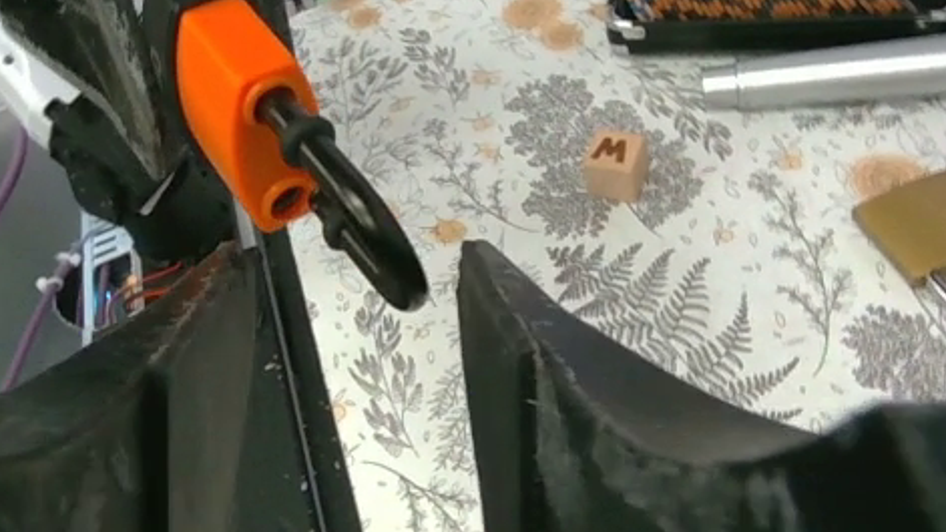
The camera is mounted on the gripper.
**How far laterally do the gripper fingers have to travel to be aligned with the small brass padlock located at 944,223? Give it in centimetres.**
29.5 right

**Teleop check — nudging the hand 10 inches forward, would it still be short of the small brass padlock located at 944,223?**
nope

